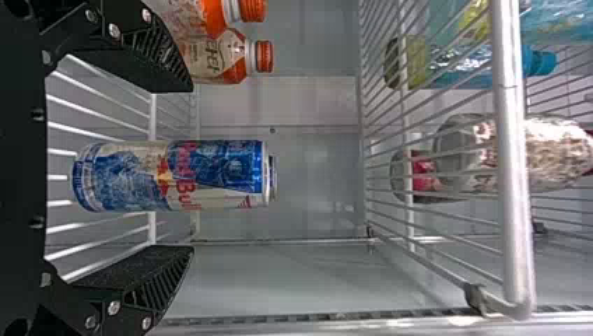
### If you measured straight from the spot at (255, 282) to the spot at (28, 300) with a ruler, what would you get? Tell me briefly.
Estimated: 0.223 m.

### Between the spot at (94, 279) and the spot at (197, 272), which is at greater depth? Tell me briefly.
My answer is the spot at (197, 272).

### Can you see whether the spot at (501, 65) or the spot at (143, 23) is farther from the camera? Tell me briefly.
The spot at (501, 65) lies farther out.

### Distance from camera: which is greater, the spot at (255, 282) or the spot at (28, 300)? Tell me briefly.
I'd go with the spot at (255, 282).

### What's the range from the camera to the spot at (326, 147)? Tell me briefly.
0.507 m.

### Distance of the spot at (94, 279) relative to the spot at (326, 147)? Tell me briefly.
It's about 0.410 m.

### For the log: distance between the spot at (143, 23) and the spot at (197, 272)? Tell me briefly.
Just about 0.262 m.

